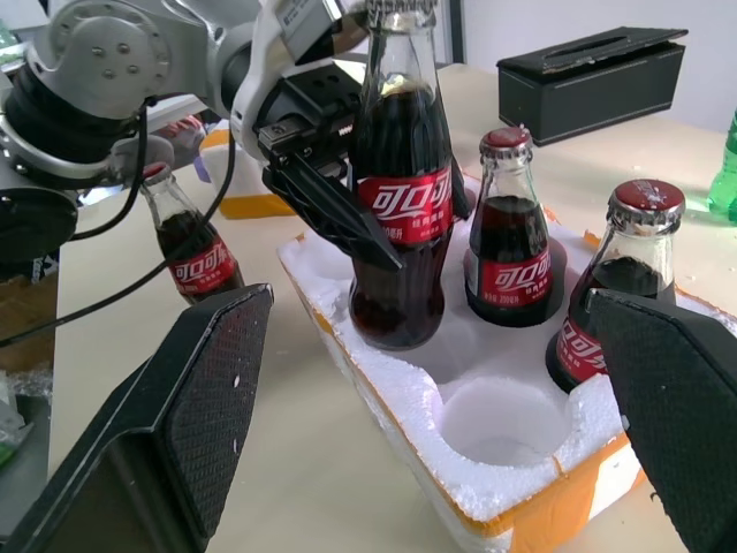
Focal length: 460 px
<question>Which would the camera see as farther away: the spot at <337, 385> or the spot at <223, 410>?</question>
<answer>The spot at <337, 385></answer>
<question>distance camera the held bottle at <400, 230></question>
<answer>About 20.4 centimetres</answer>
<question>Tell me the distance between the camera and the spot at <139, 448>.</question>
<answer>About 5.6 centimetres</answer>
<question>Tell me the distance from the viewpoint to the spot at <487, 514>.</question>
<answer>About 17.8 centimetres</answer>
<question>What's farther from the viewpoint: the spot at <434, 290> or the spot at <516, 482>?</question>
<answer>The spot at <434, 290></answer>
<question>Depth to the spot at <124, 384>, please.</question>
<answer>About 6.3 centimetres</answer>
